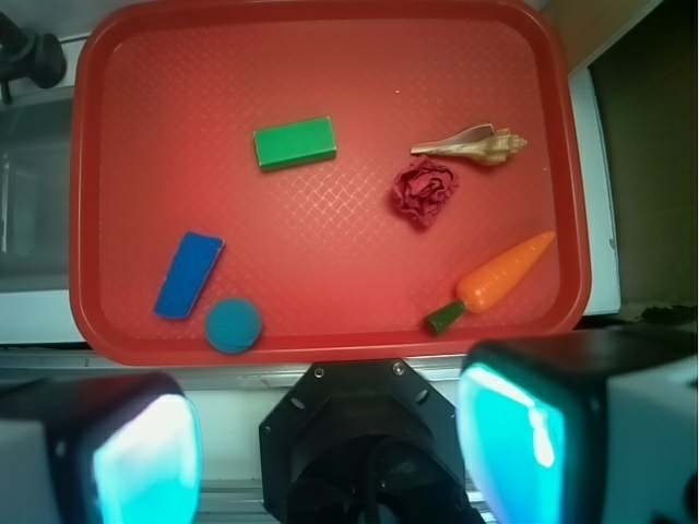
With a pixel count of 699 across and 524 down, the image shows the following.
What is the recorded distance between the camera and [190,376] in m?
0.282

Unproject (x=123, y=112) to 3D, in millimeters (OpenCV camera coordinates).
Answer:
(-175, -129, 291)

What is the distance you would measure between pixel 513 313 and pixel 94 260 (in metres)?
0.340

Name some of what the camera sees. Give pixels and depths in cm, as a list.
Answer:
- green block [293,143]: 28.2 cm
- shell [472,143]: 28.4 cm
- red tray [329,45]: 29.7 cm
- carrot [497,282]: 27.0 cm

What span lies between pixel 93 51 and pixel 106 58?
1.1 cm

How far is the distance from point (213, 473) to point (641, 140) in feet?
1.429

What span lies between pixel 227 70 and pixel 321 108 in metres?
0.086

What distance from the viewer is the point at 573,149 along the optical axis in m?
0.282

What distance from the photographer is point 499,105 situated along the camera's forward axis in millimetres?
299

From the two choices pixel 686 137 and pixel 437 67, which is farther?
pixel 437 67

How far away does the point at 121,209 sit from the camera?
0.286m

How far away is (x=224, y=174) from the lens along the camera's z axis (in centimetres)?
28.8

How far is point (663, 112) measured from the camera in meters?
0.242

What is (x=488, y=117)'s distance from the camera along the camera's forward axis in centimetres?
29.8

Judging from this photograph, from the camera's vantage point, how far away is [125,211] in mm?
286

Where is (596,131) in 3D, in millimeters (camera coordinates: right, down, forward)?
(237, -121, 304)
